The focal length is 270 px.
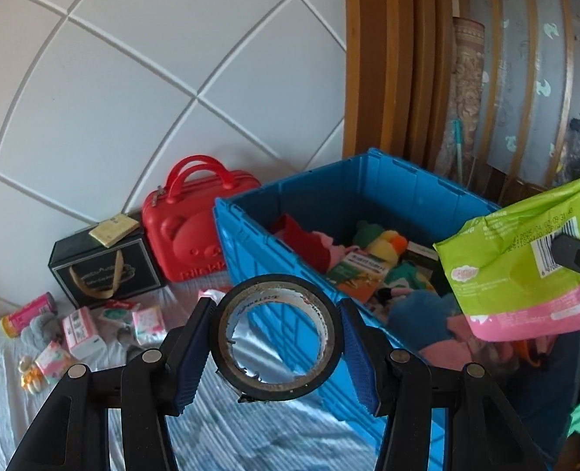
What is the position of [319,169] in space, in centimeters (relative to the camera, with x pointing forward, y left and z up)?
(52.8, -6.0, 13.2)

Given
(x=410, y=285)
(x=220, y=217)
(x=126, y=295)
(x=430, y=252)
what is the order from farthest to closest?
(x=126, y=295)
(x=430, y=252)
(x=410, y=285)
(x=220, y=217)

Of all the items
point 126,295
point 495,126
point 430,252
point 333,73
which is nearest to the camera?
point 430,252

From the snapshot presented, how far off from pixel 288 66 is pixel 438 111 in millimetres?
611

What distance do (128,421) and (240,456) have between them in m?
0.447

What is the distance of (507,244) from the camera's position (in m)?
0.137

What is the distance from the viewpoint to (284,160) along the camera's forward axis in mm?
814

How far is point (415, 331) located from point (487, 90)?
1.368 meters

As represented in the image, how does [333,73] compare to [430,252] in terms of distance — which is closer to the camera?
[430,252]

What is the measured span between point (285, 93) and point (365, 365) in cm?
76.3

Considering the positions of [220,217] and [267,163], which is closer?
[220,217]

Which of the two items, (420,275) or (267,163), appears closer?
(420,275)

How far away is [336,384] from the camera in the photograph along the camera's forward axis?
0.286 meters

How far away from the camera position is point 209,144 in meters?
0.665

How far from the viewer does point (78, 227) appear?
0.565m

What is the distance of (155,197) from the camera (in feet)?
1.827

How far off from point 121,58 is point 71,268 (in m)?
0.508

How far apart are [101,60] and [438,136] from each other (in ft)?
3.774

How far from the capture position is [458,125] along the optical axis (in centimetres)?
94.6

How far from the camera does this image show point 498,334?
150 millimetres

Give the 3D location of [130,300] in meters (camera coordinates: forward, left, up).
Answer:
(0.608, 0.419, -0.174)

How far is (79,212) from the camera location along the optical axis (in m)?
0.549

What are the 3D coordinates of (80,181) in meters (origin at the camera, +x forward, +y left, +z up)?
(0.515, 0.524, 0.136)
